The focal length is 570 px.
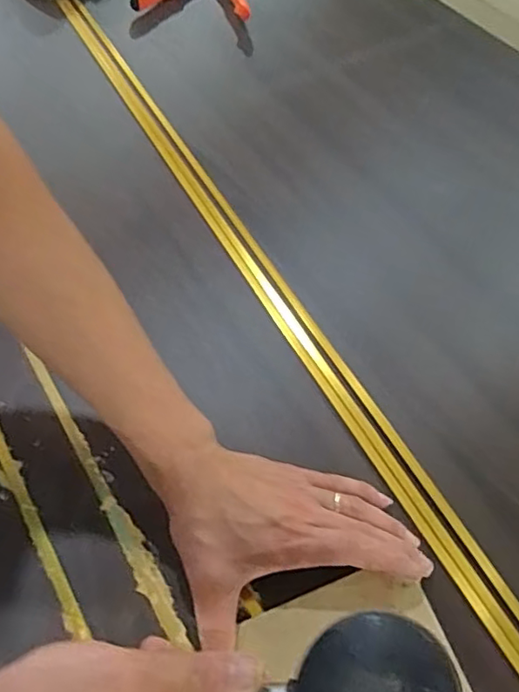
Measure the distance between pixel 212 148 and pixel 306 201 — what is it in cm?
13.3

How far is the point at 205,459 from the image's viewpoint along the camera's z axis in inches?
15.47

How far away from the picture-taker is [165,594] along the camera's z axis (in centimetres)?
40.3

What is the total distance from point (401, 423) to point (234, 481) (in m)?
0.158

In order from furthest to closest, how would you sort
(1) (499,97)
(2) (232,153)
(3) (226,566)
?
(1) (499,97) > (2) (232,153) > (3) (226,566)

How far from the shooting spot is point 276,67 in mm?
762

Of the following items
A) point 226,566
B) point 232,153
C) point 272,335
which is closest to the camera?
point 226,566

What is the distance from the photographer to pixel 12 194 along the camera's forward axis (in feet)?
1.103

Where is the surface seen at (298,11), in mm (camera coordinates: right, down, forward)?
(62, -516, 851)

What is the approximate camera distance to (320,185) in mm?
638

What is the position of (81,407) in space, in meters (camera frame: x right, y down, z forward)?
(-0.142, 0.048, 0.480)

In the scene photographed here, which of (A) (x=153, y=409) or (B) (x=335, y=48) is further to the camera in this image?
(B) (x=335, y=48)

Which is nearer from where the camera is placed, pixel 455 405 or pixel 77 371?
pixel 77 371

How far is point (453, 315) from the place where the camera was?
1.741 ft

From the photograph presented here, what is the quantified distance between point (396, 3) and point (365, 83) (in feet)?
0.858

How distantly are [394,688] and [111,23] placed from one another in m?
0.875

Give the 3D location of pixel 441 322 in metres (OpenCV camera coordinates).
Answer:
(0.174, -0.023, 0.524)

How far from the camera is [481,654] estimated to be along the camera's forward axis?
0.376 metres

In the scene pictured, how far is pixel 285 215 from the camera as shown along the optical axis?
0.608m

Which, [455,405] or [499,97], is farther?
[499,97]

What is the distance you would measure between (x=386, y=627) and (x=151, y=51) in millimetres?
759

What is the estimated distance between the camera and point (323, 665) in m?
0.228

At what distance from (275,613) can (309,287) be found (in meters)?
0.286
